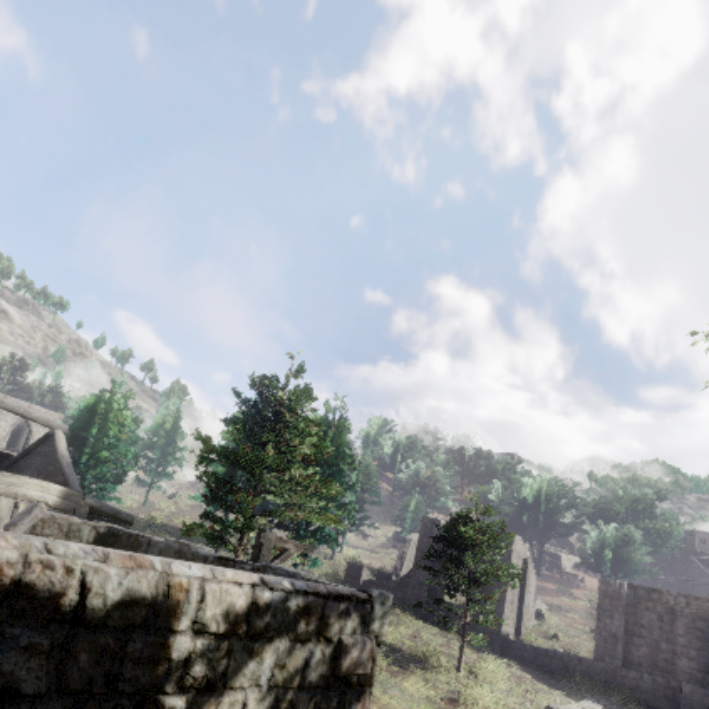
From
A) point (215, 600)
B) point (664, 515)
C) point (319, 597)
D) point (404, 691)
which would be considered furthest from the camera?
point (664, 515)

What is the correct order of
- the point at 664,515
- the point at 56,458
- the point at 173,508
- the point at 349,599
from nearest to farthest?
the point at 349,599 < the point at 56,458 < the point at 173,508 < the point at 664,515

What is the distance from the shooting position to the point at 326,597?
16.8 feet

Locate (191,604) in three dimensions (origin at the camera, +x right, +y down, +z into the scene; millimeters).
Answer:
(-1249, 1925, 3849)

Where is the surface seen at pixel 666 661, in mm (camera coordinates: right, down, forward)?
(15772, 15805, 27167)

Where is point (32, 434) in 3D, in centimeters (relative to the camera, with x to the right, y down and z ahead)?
(-2841, 729, 4471)

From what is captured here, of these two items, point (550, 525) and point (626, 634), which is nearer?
point (626, 634)

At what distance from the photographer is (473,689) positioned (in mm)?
20914

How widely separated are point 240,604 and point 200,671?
0.58 meters

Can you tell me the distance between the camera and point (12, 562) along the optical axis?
288 centimetres

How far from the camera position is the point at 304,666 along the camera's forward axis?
15.7 ft

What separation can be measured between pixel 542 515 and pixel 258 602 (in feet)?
236

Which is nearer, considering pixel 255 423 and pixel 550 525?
pixel 255 423

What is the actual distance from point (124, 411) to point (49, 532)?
84.0ft

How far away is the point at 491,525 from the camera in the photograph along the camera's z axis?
24.8 metres

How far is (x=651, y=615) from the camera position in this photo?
28.3 m

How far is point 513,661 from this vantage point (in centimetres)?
2866

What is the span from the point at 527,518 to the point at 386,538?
701 inches

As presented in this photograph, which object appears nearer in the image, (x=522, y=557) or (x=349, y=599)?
(x=349, y=599)

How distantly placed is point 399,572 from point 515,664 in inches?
577

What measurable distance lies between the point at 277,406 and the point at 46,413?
3484cm

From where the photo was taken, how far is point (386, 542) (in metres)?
68.7

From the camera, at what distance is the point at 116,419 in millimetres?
31471
